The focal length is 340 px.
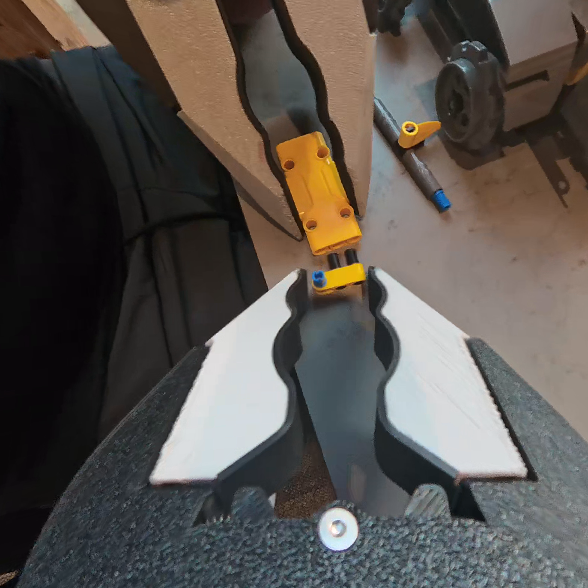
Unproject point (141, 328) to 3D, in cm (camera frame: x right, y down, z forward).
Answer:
(-10.6, 2.6, 26.9)

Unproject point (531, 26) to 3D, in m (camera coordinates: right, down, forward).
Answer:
(0.076, -0.084, 0.103)

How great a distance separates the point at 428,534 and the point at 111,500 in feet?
0.173

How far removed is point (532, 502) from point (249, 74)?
0.213m

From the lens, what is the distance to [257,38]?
196 millimetres

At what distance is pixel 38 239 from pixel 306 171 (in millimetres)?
168

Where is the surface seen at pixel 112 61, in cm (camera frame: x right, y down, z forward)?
(-15.1, -20.0, 33.6)

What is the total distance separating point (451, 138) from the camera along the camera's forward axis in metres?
0.152

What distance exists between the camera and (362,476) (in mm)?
131

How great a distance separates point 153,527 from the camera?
5.7 cm

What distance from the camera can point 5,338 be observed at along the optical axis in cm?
21.1

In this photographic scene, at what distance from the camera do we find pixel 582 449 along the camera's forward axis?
59 millimetres

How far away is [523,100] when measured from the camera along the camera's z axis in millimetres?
114

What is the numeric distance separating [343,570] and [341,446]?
94 mm

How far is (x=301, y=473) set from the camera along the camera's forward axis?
134 mm

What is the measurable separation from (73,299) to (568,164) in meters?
0.291

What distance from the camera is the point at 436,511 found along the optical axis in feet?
0.172
